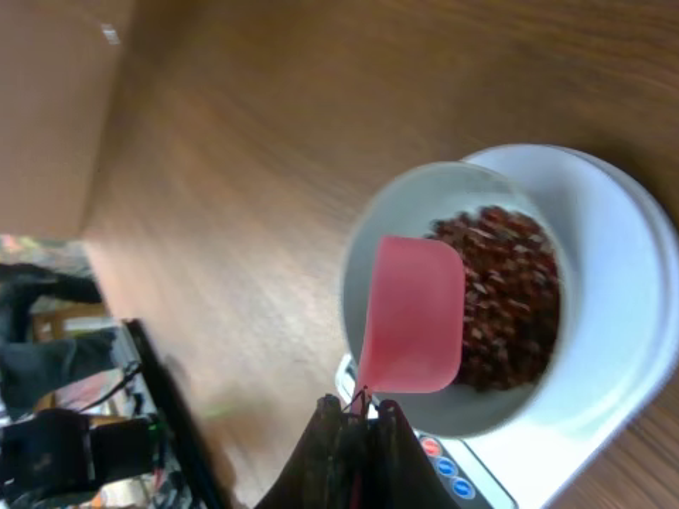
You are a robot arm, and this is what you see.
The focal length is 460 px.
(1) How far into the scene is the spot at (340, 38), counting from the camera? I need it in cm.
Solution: 39.1
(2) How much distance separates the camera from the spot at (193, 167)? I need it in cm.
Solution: 57.9
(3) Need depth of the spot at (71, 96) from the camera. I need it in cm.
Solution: 81.0
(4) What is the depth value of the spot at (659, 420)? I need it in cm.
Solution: 20.3
